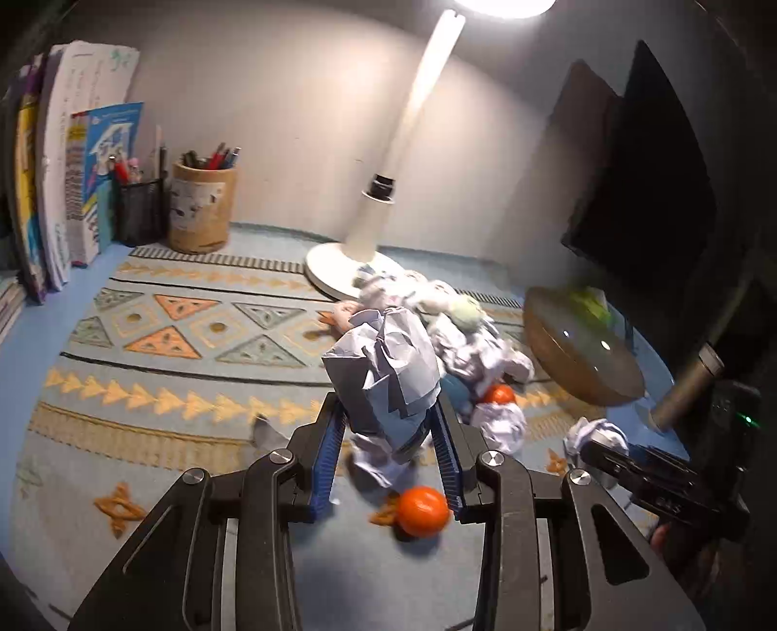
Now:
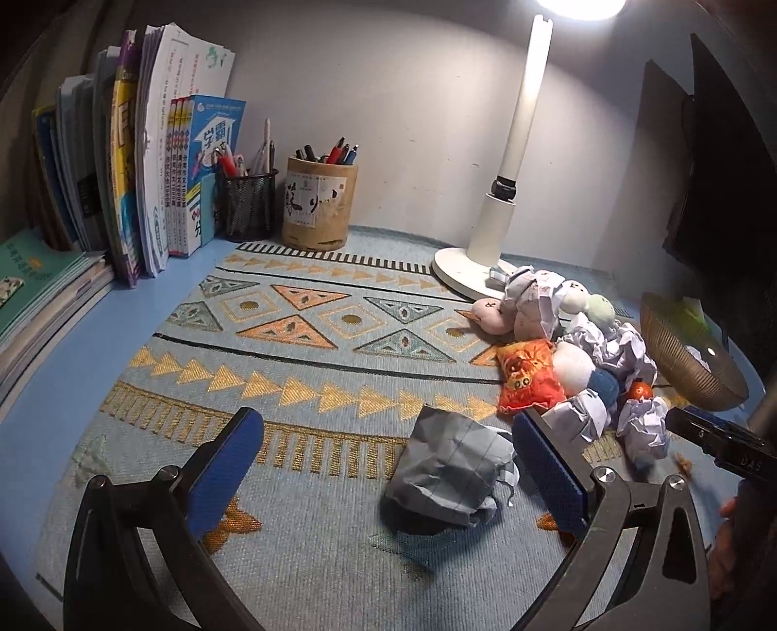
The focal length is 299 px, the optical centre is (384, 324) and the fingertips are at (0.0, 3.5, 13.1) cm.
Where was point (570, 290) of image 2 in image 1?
[433, 293]
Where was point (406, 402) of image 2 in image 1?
[255, 407]
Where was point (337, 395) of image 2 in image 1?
[199, 403]
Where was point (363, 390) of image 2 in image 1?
[220, 398]
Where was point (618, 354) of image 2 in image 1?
[469, 362]
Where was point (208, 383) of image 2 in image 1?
[102, 397]
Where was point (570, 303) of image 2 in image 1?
[431, 304]
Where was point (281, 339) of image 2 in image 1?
[158, 351]
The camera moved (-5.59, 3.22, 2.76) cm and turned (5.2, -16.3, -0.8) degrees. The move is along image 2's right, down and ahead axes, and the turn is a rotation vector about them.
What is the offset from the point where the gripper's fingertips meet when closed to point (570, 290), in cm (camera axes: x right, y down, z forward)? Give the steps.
Match in image 1: (433, 293)
Lens distortion: too large to triangulate
Depth ~ 28.3 cm
Right of the camera ~ 20.5 cm
Down from the camera ~ -3.7 cm
Offset = (right, down, depth) - fingertips = (20.5, -3.7, 28.3) - (0.0, 3.5, 13.1) = (20.5, -7.2, 15.2) cm
Between the fingers? no
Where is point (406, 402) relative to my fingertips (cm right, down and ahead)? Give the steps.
Match in image 1: (255, 407)
Lens distortion: too large to triangulate
Depth ~ 20.3 cm
Right of the camera ~ 1.5 cm
Down from the camera ~ 5.5 cm
Offset = (right, down, depth) - fingertips = (1.5, 5.5, 20.3) - (0.0, 3.5, 13.1) = (1.5, 2.0, 7.2) cm
Between the fingers? no
